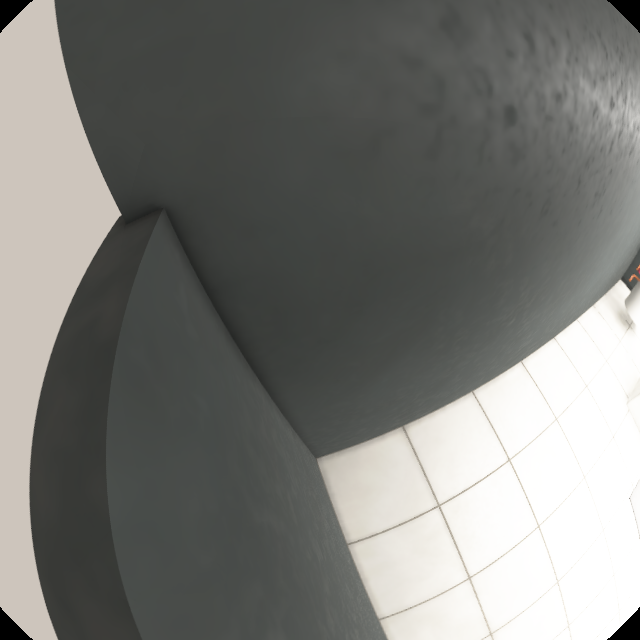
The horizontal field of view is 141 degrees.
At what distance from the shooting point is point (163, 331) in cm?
17.5

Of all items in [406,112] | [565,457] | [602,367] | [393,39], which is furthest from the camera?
[602,367]

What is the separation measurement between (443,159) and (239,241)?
0.292 metres

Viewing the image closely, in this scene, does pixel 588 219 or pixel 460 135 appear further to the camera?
pixel 588 219

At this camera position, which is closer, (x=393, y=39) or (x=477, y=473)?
(x=393, y=39)

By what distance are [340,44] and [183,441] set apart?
1.204 feet

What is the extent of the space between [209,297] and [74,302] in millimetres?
200

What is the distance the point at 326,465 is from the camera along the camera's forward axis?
1.438 meters

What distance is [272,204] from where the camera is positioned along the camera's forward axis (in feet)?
0.885

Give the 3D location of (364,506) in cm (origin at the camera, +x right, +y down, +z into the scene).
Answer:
(26.5, 111.0, 125.0)

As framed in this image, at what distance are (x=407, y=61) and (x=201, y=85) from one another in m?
0.213

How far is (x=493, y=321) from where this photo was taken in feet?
2.477

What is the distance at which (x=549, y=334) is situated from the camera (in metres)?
1.516

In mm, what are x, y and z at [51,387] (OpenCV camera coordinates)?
(-168, 42, 95)

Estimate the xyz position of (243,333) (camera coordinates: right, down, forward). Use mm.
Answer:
(-126, 22, 415)

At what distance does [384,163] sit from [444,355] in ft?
2.328

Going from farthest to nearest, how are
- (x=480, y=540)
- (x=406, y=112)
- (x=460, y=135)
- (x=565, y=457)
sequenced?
1. (x=565, y=457)
2. (x=480, y=540)
3. (x=460, y=135)
4. (x=406, y=112)

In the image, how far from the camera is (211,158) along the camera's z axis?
20.7 cm

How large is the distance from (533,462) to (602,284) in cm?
182.8

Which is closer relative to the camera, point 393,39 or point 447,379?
point 393,39

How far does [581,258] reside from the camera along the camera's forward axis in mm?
706

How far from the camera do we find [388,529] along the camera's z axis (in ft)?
3.718

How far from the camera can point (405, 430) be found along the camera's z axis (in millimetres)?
1520
